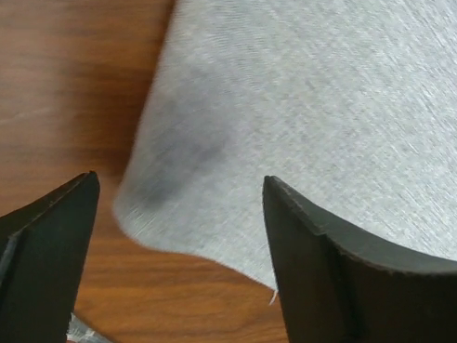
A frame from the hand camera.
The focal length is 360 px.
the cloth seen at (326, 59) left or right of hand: right
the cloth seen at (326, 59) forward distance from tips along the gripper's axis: 5.4 centimeters
